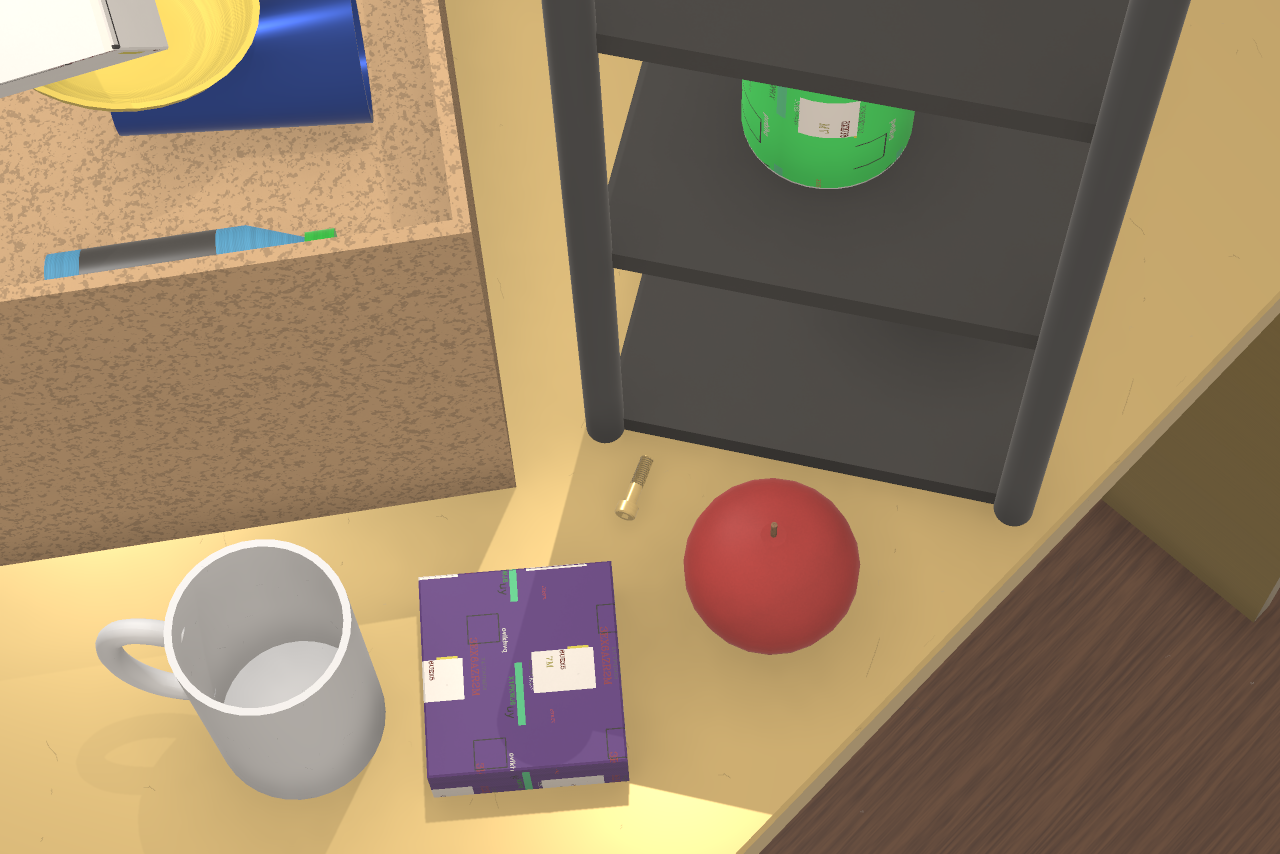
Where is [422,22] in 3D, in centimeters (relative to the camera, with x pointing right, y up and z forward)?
(-10.3, 19.1, 114.4)

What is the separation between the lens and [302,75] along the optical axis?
1.067m

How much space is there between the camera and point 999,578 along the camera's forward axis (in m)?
1.019

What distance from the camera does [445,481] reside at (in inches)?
40.41

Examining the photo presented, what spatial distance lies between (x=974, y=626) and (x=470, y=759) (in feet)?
0.746

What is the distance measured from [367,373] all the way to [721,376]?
187 mm

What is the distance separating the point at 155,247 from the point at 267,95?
0.086 metres

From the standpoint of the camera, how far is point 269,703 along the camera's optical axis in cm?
99.9

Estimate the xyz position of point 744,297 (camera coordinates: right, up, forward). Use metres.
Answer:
(0.046, 0.057, 1.067)

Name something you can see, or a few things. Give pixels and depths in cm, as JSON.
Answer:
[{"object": "box", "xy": [521, 679], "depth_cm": 97.6}]

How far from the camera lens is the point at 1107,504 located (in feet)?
6.551

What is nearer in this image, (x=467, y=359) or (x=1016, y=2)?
(x=1016, y=2)

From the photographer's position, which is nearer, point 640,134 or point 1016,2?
point 1016,2

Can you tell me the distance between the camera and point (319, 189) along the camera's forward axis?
3.628 feet

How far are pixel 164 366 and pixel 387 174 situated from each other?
0.239 metres

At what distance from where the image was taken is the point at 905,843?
6.164 feet

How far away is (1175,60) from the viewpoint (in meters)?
1.128

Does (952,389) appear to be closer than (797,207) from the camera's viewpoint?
No
